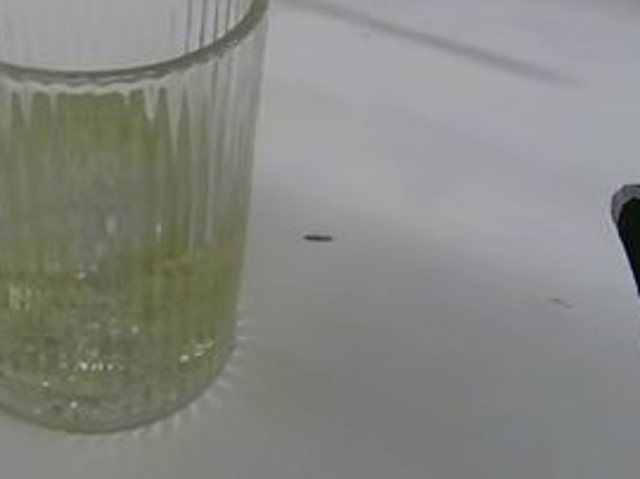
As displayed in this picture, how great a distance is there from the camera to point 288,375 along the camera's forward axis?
0.228m

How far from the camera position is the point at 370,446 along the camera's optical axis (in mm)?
216

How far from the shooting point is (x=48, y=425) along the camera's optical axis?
210mm

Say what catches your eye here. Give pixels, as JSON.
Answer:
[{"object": "glass", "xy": [88, 160]}]

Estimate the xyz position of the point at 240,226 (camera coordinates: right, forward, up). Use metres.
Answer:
(-0.019, 0.219, 0.003)

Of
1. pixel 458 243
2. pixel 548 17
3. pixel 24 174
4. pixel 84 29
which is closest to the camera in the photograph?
pixel 24 174

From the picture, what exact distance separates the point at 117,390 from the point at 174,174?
5.7 cm

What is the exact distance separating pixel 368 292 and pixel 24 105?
11.8 centimetres

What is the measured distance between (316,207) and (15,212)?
0.114 m

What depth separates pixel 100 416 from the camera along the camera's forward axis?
0.690 feet

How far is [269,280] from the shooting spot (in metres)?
0.249

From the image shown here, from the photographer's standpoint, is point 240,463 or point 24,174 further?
point 240,463

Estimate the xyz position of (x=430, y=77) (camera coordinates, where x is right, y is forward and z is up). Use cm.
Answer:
(3.8, 32.6, 5.6)

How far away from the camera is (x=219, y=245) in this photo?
0.674ft

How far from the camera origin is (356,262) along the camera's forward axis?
0.843 ft

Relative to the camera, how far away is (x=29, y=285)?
184mm

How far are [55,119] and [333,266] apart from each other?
11.2 centimetres
